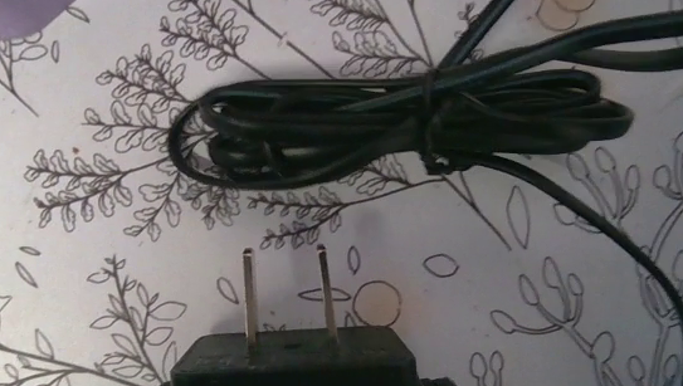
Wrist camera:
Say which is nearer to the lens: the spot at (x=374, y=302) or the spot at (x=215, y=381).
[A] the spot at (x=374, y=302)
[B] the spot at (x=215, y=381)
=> B
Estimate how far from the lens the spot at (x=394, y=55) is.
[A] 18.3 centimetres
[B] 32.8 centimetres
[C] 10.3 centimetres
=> C
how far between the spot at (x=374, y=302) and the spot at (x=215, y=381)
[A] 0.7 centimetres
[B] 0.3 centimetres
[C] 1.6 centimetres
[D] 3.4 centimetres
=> D
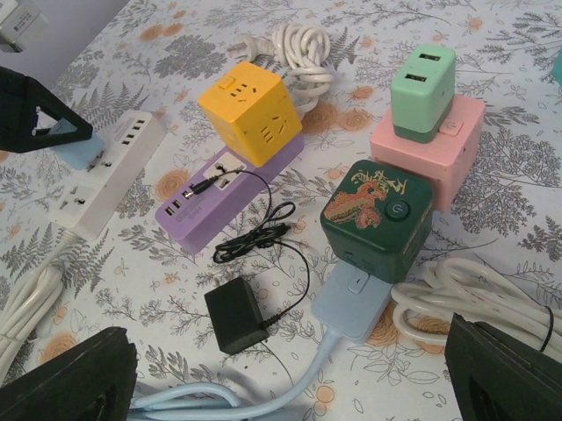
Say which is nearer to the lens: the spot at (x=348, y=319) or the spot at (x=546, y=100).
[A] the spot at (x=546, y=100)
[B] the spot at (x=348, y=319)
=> B
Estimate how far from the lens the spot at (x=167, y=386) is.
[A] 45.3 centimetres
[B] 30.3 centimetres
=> B
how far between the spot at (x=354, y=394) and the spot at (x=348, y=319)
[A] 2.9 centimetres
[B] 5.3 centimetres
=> B
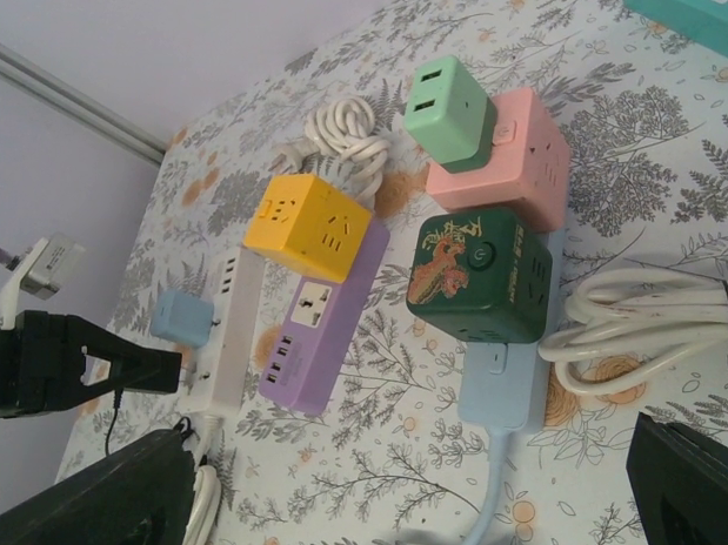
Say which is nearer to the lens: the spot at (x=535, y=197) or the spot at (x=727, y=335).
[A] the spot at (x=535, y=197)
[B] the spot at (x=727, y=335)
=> B
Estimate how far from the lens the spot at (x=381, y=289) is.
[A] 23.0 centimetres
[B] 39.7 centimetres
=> B
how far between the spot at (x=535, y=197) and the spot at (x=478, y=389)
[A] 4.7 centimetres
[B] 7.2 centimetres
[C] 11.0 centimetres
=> C
